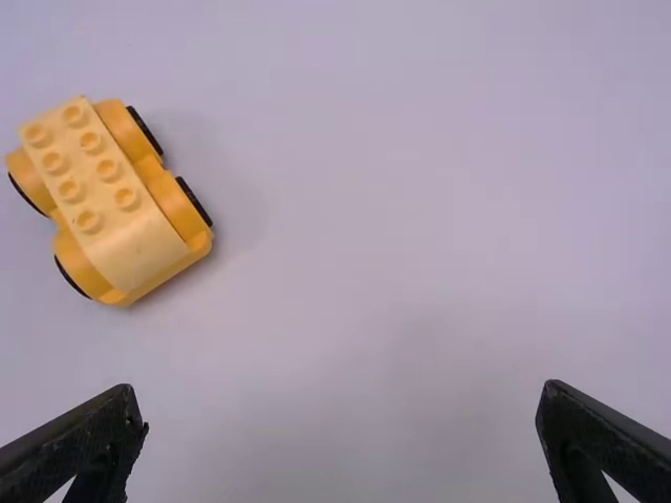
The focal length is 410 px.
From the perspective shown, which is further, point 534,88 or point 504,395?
point 534,88

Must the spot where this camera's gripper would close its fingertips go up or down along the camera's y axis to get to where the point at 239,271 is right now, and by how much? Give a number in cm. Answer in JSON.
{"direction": "up", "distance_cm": 2.8}

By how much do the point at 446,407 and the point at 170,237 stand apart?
135 mm

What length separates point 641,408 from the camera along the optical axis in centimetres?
17.6

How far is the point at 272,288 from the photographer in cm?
19.0

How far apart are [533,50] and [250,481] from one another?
270 millimetres

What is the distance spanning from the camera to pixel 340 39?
23.9 centimetres

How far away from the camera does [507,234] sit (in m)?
0.201

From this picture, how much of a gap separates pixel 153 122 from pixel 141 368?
5.03 inches

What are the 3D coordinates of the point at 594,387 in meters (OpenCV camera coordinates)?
(0.113, 0.057, 0.179)

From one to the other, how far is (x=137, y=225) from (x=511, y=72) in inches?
8.41

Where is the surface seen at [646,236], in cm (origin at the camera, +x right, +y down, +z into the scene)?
(15.4, -1.0, 20.2)

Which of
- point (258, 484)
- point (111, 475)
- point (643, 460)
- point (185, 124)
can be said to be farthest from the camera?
point (185, 124)

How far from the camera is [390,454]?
169 mm

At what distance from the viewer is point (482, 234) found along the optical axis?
0.660 feet

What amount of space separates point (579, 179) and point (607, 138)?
33mm

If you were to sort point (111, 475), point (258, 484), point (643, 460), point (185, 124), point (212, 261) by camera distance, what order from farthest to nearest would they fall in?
point (185, 124) → point (212, 261) → point (258, 484) → point (111, 475) → point (643, 460)

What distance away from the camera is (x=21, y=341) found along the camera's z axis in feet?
0.591

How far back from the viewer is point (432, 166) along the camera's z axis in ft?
0.699

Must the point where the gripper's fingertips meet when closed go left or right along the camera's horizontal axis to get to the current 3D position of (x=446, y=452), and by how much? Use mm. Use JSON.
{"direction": "right", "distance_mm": 45}

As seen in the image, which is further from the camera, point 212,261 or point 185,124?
point 185,124

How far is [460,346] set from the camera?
0.183m

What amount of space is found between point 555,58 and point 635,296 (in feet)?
0.469

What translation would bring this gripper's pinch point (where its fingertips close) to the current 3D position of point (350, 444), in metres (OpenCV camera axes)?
(0.005, 0.043, 0.075)

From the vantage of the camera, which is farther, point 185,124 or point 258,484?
point 185,124

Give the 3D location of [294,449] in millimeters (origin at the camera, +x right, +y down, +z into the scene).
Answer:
(-18, 79, 169)

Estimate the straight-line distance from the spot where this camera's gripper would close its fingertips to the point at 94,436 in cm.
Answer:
5.0
